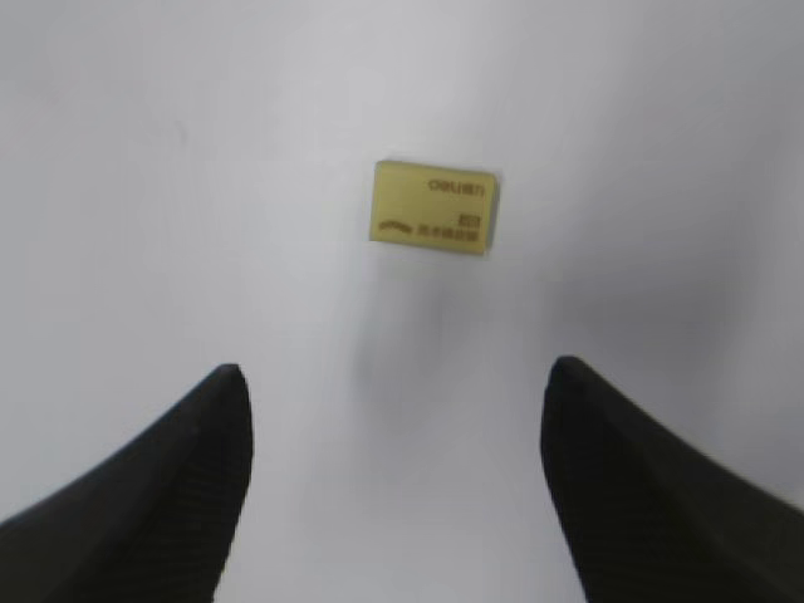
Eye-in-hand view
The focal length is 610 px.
### what's the forward distance to the yellow eraser from the fingertips along the approach axis
A. 30 mm
B. 54 mm
C. 170 mm
D. 96 mm
B.

### What left/right and up/down correction puts the yellow eraser dead ahead of the jaws?
A. 9 mm right, 24 mm up
B. 9 mm right, 24 mm down
A.

